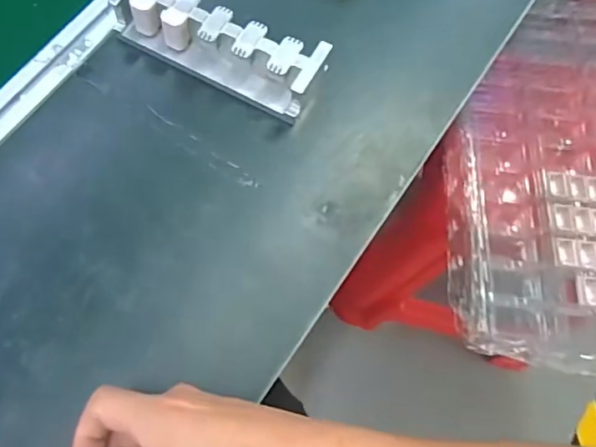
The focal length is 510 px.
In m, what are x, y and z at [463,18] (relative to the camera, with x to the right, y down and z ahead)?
(0.209, -0.273, 0.713)

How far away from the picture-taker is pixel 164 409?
0.274 m

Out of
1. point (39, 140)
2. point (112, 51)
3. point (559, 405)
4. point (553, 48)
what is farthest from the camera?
point (559, 405)

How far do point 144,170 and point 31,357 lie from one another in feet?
0.544

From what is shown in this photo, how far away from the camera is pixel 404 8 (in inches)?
28.87

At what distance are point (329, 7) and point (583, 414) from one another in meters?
0.967

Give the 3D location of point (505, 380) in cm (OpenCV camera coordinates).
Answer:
(37.5, 29.3, 110.7)

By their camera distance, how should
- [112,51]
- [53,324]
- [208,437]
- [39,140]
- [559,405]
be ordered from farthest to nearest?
[559,405]
[112,51]
[39,140]
[53,324]
[208,437]

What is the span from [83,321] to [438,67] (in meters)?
0.601

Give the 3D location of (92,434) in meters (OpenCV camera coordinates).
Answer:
(-0.117, 0.118, 0.280)

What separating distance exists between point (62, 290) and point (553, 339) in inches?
21.07

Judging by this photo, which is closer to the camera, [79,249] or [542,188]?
[79,249]

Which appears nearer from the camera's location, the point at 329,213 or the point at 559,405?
the point at 329,213

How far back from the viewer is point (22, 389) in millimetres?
341

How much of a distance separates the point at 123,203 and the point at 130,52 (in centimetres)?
16.1

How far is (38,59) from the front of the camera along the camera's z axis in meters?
0.428

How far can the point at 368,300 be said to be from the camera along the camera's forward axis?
1099 mm

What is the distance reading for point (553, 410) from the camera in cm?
111.4

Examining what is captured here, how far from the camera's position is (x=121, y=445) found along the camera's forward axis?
0.990ft

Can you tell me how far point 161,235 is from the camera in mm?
387

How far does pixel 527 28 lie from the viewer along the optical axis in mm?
798

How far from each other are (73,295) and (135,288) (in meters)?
0.048
